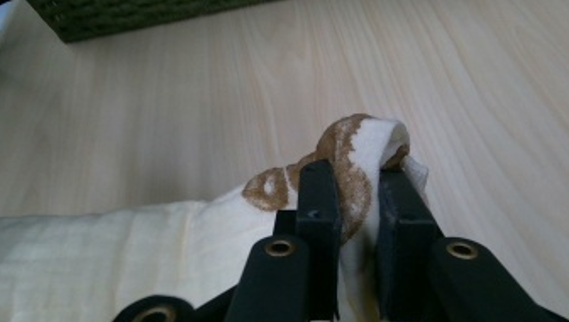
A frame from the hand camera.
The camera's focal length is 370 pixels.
What's the distance from my viewpoint to the point at (x=542, y=65)?
Options: 96.1 cm | 23.7 cm | 193.5 cm | 47.7 cm
23.7 cm
Taking the point at (x=280, y=234) as the reference, how far behind it is the point at (x=148, y=161) in depth?
Options: 60.0 cm | 31.4 cm | 16.4 cm
16.4 cm
Farther one, the point at (x=486, y=194) or the point at (x=259, y=104)?
Options: the point at (x=486, y=194) | the point at (x=259, y=104)
the point at (x=259, y=104)
Work out how far the point at (x=386, y=234) is from the point at (x=154, y=280).
Options: 2.2 cm | 1.2 cm | 3.9 cm | 7.0 cm
7.0 cm
the point at (x=154, y=280) further than 20 cm from cam
Options: Yes | No
No
At what distance from the camera does the point at (x=386, y=234) appear?
Options: 16.5 cm | 7.6 cm | 36.1 cm | 78.9 cm
7.6 cm
how far between the point at (x=148, y=161) and the point at (x=259, y=104)
Options: 5.6 cm | 8.2 cm
8.2 cm
